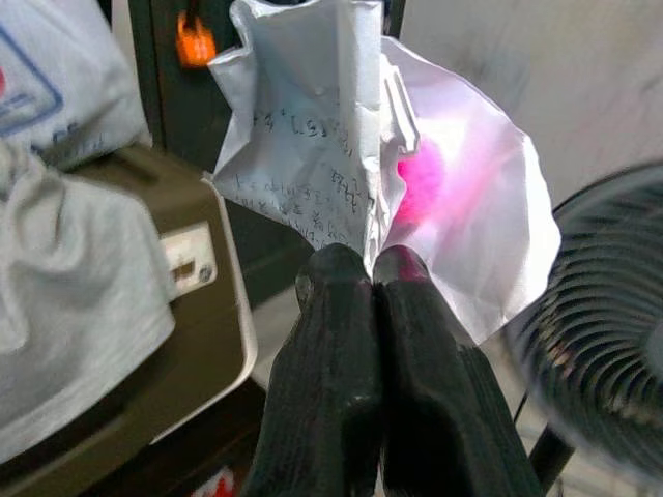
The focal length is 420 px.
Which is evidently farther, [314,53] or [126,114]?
[126,114]

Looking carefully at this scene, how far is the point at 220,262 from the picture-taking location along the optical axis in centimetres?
32.3

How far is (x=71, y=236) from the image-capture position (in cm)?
23.0

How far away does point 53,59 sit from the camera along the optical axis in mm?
320

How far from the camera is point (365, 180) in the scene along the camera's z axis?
10.3 centimetres

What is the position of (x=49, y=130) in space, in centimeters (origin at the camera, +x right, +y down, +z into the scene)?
(-20.9, -8.5, 31.3)

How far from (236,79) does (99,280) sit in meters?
0.16

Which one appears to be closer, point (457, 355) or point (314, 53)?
point (457, 355)

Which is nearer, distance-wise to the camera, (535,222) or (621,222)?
(535,222)

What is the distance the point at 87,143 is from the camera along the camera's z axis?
0.34m

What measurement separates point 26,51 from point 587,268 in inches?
17.33

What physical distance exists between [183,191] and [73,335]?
0.466 feet

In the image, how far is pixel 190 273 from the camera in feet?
0.98

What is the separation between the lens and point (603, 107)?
1.02 metres

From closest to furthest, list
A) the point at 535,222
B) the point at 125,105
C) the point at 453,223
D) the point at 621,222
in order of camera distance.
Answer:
the point at 535,222 < the point at 453,223 < the point at 621,222 < the point at 125,105

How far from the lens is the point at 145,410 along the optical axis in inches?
11.96

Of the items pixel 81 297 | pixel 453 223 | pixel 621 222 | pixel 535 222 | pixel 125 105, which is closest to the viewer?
pixel 535 222

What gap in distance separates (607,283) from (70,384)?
351mm

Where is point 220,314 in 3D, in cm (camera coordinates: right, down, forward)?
(-8.6, 5.4, 32.9)

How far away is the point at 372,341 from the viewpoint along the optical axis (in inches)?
2.56

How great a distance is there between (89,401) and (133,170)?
19.3 centimetres

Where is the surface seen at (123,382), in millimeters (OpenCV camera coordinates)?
(-139, 92, 284)

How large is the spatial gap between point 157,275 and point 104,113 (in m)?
0.17
